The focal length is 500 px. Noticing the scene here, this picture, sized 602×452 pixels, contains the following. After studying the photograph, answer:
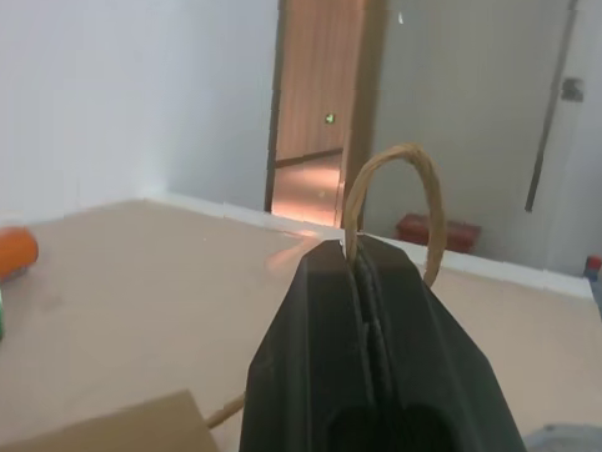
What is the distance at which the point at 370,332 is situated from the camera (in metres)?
0.07

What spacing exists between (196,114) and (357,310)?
3.271 ft

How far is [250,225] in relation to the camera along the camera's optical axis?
840mm

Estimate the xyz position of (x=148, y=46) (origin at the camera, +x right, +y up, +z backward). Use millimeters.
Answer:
(-268, 314, -863)

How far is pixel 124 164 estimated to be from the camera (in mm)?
868

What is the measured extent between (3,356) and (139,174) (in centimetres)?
54.4

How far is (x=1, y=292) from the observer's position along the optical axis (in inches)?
20.12

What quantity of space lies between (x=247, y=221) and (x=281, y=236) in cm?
8.2

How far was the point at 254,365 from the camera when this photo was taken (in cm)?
6.8

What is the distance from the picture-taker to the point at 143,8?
32.98 inches

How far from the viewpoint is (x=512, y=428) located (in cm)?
6.0

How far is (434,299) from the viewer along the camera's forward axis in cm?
7.2

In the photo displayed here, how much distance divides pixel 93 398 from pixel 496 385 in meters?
0.36

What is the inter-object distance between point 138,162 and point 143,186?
4.7cm

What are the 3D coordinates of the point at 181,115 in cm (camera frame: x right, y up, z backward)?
(-23.5, 21.8, -97.3)

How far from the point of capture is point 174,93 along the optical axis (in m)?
0.94

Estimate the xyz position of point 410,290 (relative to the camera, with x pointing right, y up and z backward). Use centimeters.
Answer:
(1.6, -0.9, -7.2)
